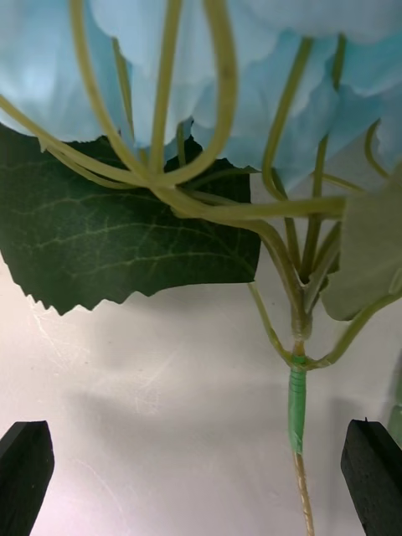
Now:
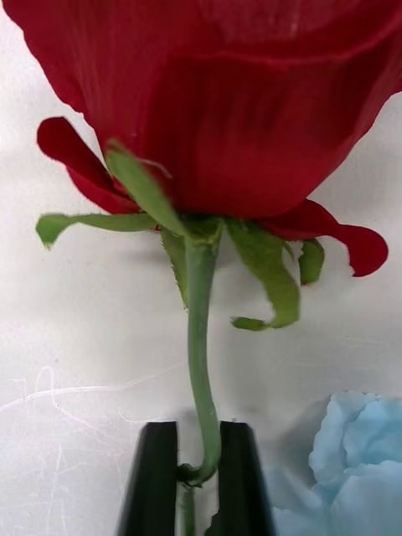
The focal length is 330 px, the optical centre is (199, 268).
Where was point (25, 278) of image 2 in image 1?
out of view
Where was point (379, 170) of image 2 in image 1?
out of view
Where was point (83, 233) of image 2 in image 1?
out of view
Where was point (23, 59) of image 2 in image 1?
out of view
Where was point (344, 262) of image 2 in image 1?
out of view
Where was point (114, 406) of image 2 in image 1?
out of view
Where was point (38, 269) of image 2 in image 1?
out of view
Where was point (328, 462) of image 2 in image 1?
out of view
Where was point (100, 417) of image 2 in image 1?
out of view
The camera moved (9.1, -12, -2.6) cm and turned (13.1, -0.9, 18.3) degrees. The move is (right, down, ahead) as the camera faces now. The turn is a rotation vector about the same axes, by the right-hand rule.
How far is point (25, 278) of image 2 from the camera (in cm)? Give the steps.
In image 1: out of view, so can't triangulate
Depth ~ 11.5 cm
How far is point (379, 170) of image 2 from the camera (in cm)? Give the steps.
In image 1: out of view, so can't triangulate
Depth ~ 10.7 cm
